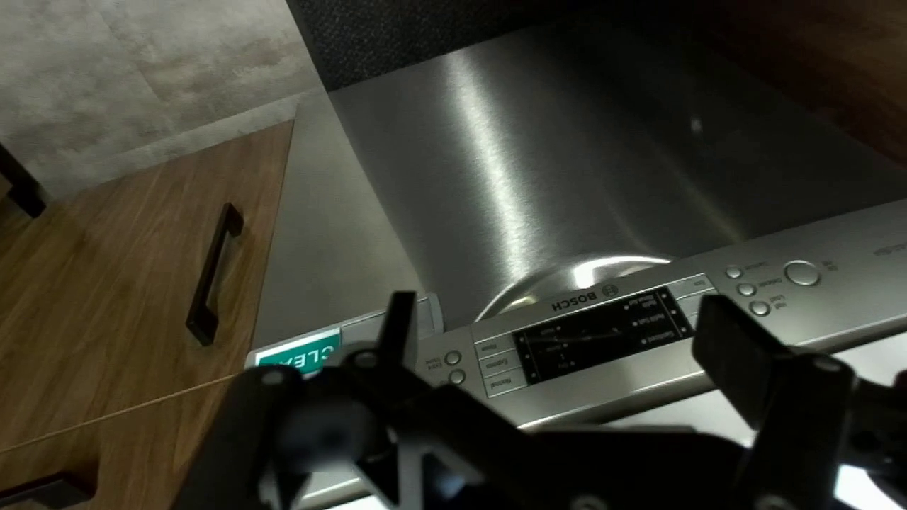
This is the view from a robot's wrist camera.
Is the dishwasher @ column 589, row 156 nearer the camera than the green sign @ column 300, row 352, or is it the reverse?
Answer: the green sign
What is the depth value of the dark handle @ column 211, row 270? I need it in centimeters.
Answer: 57.5 centimeters
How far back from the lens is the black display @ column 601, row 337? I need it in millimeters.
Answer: 375 millimeters
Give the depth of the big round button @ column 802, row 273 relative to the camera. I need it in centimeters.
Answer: 37.4 centimeters
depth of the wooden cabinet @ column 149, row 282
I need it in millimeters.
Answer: 644 millimeters
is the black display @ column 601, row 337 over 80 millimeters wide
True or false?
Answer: false
